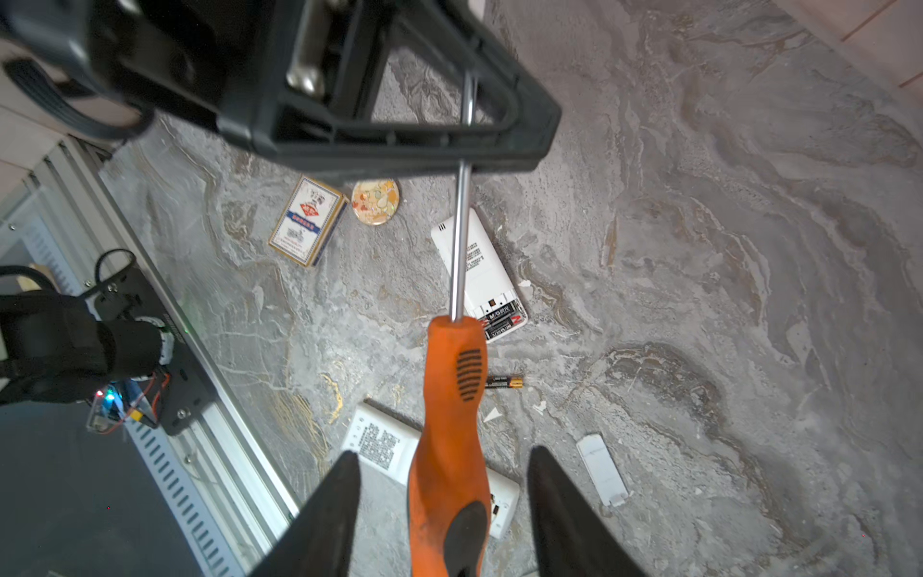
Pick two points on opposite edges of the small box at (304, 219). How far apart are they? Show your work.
Actual span: about 6.0 cm
Edge pixels: (285, 210), (330, 233)
Apparent span = sqrt((330 - 285)^2 + (233 - 210)^2) = 51 px
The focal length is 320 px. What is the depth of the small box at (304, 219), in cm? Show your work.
Distance = focal length * actual span / apparent span = 320 * 6.0 / 51 = 37.6 cm
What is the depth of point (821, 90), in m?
0.32
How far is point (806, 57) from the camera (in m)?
0.32
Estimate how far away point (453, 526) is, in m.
0.10
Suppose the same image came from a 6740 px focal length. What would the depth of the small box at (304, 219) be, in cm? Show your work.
Distance = focal length * actual span / apparent span = 6740 * 6.0 / 51 = 792.9 cm
